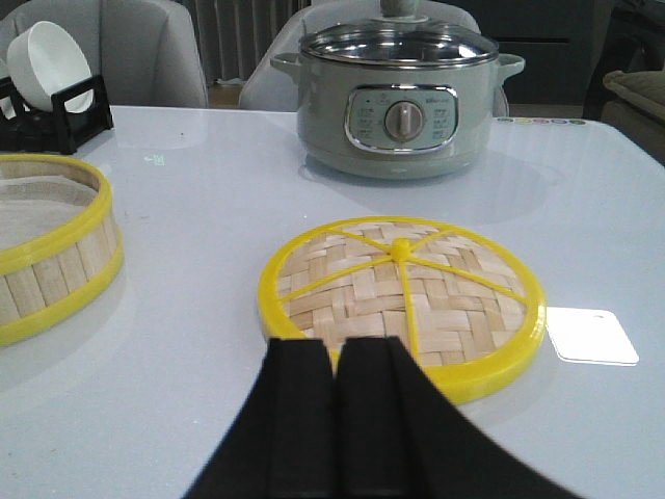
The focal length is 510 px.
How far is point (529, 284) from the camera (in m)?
0.395
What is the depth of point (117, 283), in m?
0.428
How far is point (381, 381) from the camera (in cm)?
9.7
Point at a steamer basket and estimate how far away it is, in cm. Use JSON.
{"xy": [46, 244], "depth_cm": 36.0}
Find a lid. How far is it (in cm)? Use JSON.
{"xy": [402, 295], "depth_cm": 35.8}
